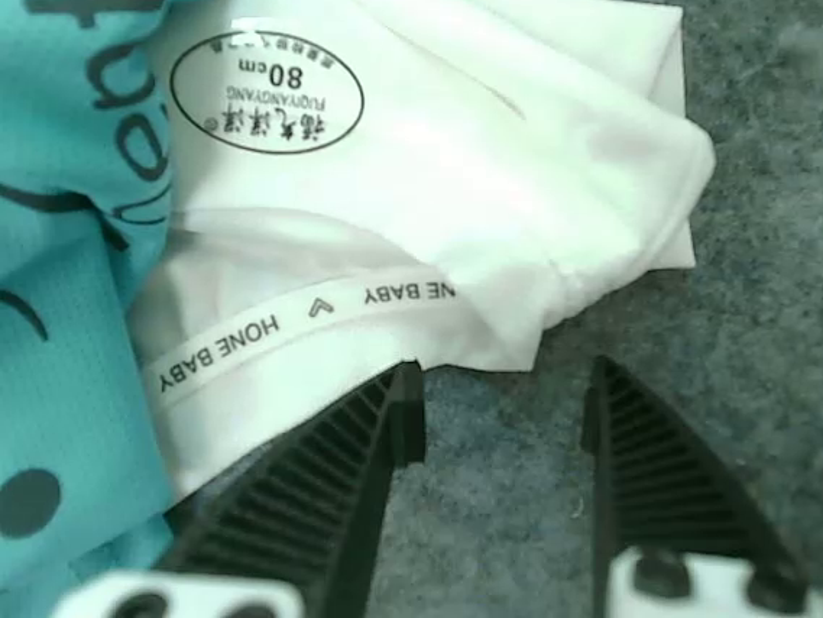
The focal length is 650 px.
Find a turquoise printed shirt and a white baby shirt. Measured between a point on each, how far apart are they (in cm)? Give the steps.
Turquoise printed shirt: at (73, 356), depth ≈ 11.6 cm
White baby shirt: at (434, 199), depth ≈ 12.1 cm
Offset in the image plane ≈ 7.0 cm
Depth offset = 12.1 - 11.6 = 0.5 cm
Straight-line distance = √(offset in the image plane² + depth offset²) = √(7.0² + 0.5²) = 7.0 cm
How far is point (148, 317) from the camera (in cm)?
13.3
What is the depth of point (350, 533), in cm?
8.8
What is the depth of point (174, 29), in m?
0.113
